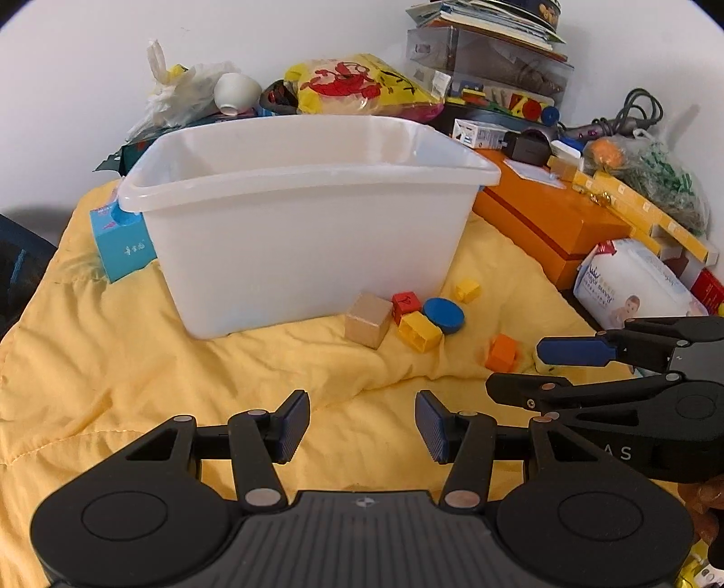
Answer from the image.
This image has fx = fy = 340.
Checking: how far is the spot at pixel (418, 467) from my camera right now (cm)?
19.1

Depth estimate for the spot at pixel (114, 412), please. I need it in cm.
19.0

How much more remote from the camera is the spot at pixel (355, 89) than the spot at pixel (288, 274) (cm)?
21.9

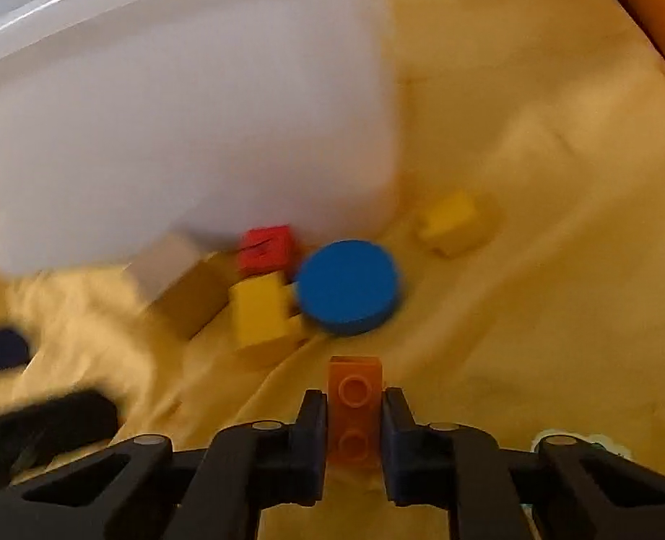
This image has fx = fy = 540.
Checking: how far is the spot at pixel (250, 432) from my camera right now (cm)?
9.8

Depth estimate for the spot at pixel (479, 327), please. I need it in cm.
17.4

How much more remote from the camera is the spot at pixel (448, 144) than the spot at pixel (367, 196) (cm)?
3.3

